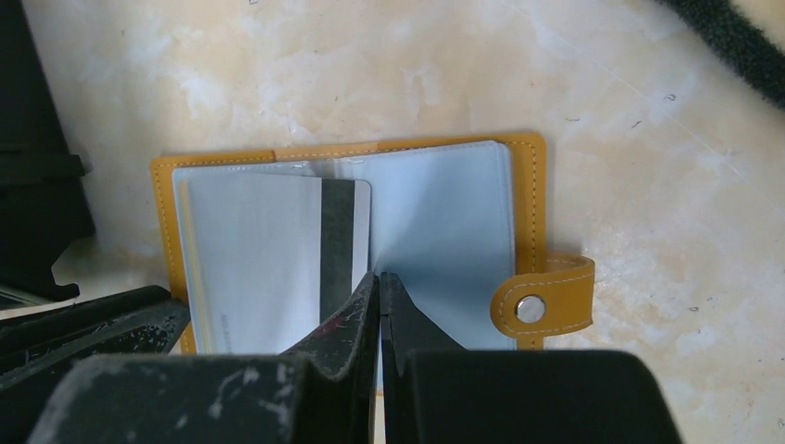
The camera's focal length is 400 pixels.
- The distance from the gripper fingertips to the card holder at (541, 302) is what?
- 56mm
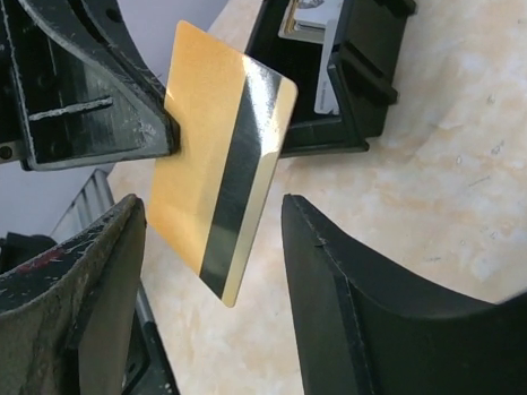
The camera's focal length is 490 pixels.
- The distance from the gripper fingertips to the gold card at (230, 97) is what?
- 32mm
